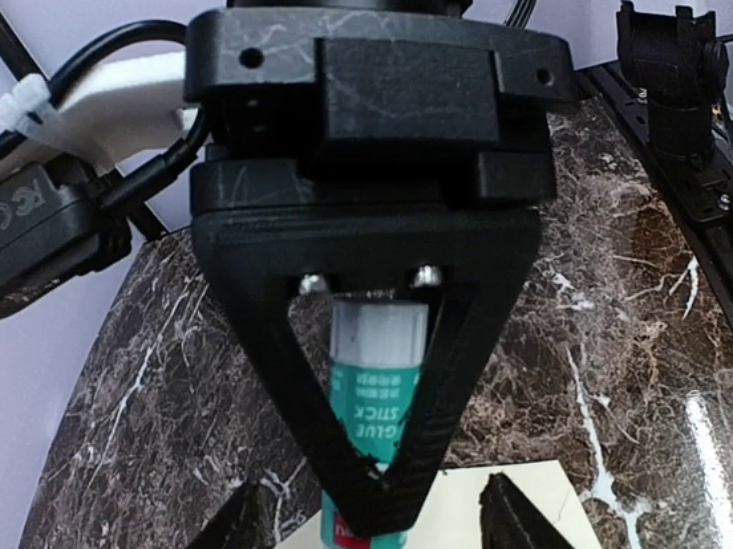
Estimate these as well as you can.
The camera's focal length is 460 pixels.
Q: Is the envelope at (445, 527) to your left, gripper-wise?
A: No
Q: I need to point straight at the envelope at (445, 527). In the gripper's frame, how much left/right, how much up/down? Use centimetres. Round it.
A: It's 5 centimetres to the right and 16 centimetres down in the gripper's frame.
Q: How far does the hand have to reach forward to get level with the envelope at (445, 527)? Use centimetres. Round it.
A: 9 centimetres or so.
